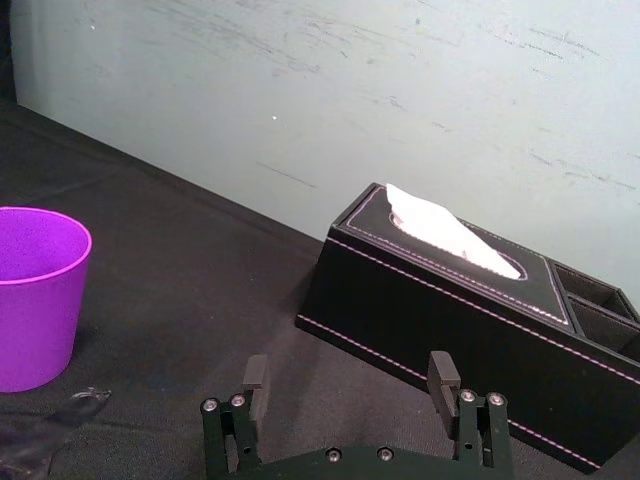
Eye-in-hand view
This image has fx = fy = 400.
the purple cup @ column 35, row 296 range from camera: 17.2cm.
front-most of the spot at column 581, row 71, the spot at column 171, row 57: The spot at column 581, row 71.
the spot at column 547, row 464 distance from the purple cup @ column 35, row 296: 32.8cm.
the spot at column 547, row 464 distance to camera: 27.3cm.
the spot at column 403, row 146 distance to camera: 62.2cm.
